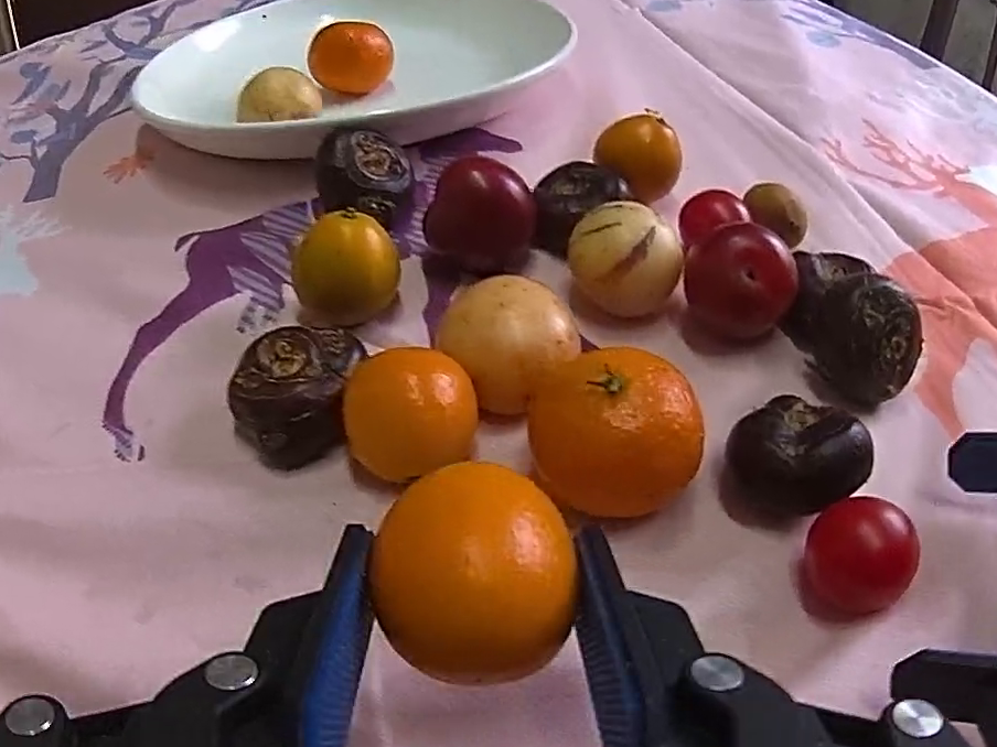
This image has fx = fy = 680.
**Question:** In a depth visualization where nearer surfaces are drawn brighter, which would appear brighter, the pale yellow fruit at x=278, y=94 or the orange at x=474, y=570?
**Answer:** the orange

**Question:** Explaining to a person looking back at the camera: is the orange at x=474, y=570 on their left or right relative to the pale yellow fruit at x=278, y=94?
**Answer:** left

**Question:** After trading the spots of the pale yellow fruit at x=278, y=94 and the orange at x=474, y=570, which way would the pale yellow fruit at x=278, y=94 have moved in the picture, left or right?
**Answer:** right

